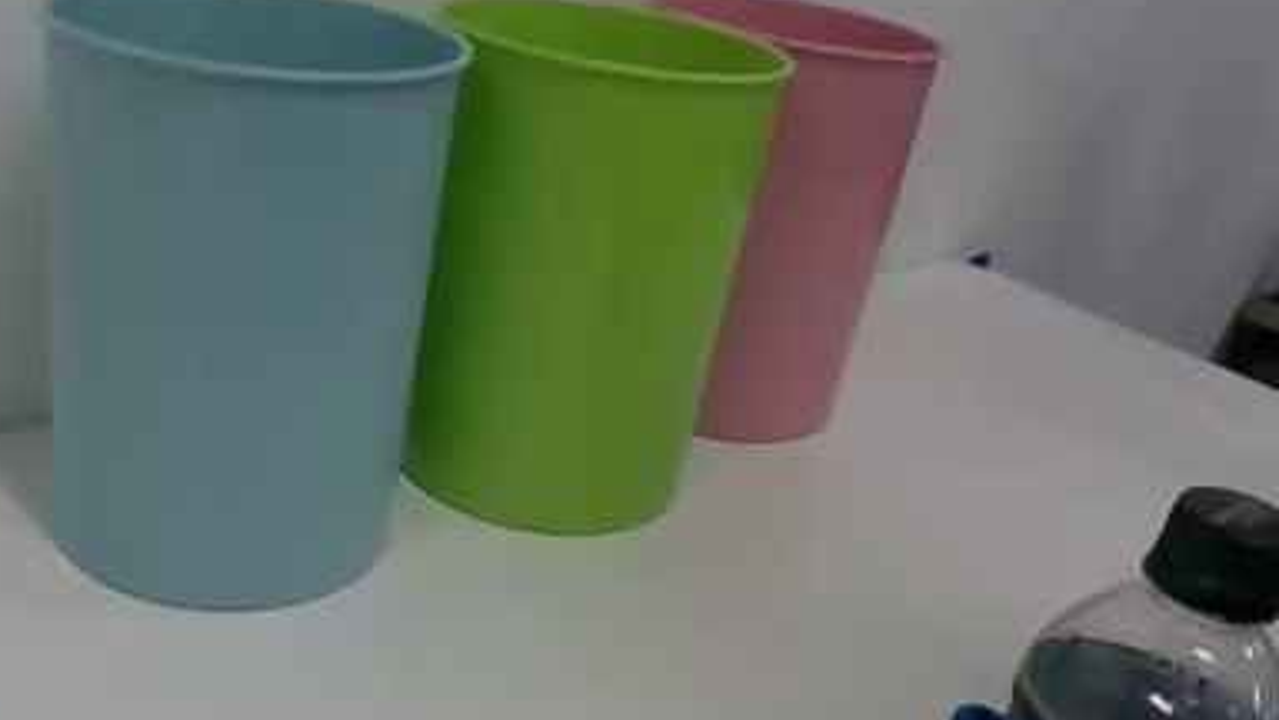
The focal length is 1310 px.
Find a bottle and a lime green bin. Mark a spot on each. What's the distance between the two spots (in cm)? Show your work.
Bottle: at (1177, 688), depth ≈ 30.9 cm
Lime green bin: at (594, 215), depth ≈ 51.7 cm
Offset across the image ≈ 18.4 cm
Depth offset = 51.7 − 30.9 = 20.8 cm
Straight-line distance = √(offset across the image² + depth offset²) = √(18.4² + 20.8²) = 27.8 cm
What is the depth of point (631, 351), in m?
0.548
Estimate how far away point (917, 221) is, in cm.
96.6
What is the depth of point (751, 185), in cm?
54.5
